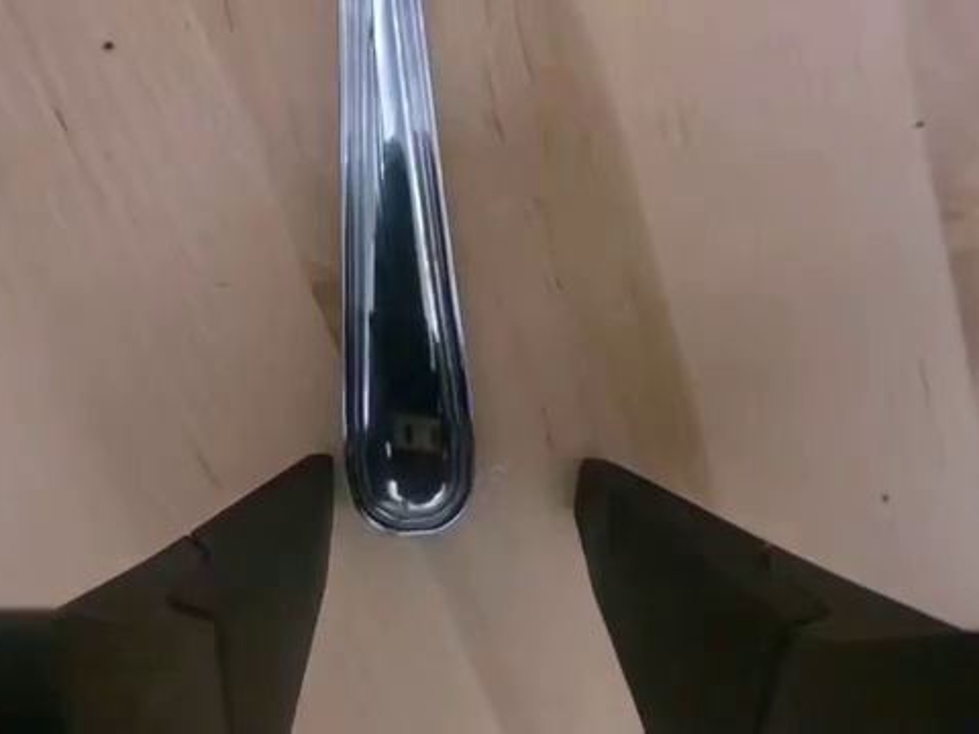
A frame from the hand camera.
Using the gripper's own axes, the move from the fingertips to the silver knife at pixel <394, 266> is 12 millimetres left, 35 millimetres up and 4 millimetres forward.
